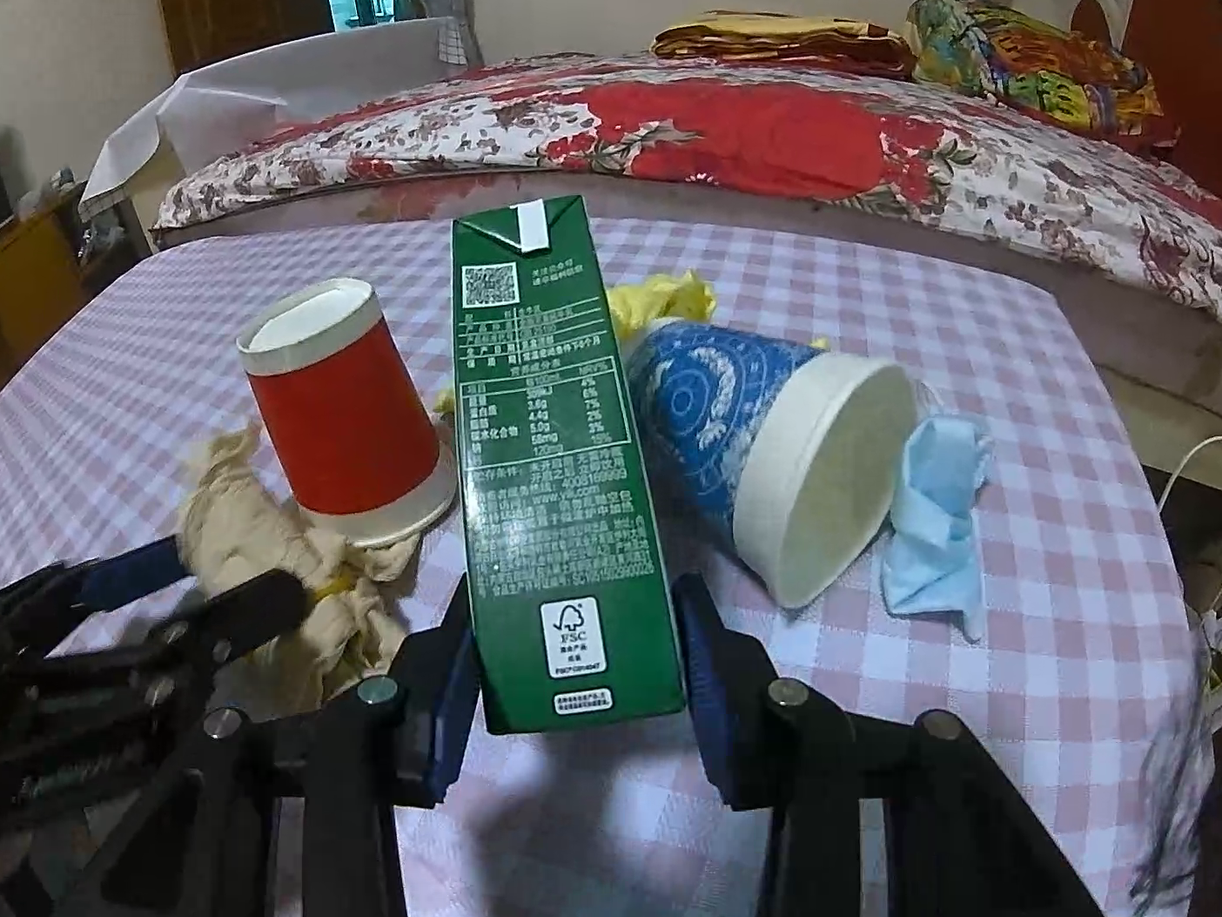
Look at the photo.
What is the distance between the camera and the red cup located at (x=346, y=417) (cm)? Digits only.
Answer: 16.0
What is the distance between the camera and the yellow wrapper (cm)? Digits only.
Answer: 19.0
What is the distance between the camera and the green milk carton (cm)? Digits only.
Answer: 10.8
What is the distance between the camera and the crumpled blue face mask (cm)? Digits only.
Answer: 12.4
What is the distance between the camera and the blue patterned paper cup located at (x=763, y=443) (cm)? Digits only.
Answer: 11.8
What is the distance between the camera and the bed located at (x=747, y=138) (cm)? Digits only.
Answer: 35.0
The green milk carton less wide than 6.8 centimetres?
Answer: yep
